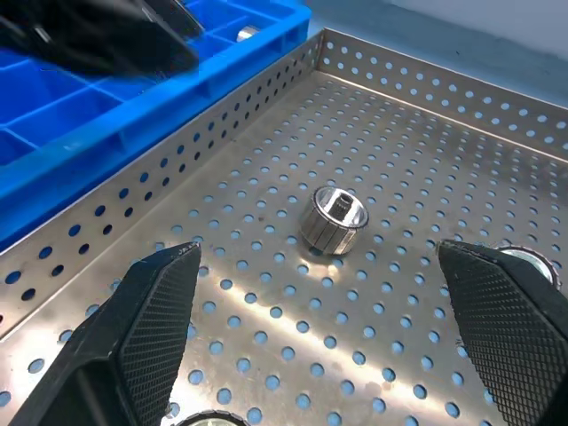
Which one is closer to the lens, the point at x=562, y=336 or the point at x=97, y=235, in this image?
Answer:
The point at x=562, y=336
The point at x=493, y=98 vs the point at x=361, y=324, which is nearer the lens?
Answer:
The point at x=361, y=324
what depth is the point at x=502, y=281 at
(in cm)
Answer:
7.3 cm
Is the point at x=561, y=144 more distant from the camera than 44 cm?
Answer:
No
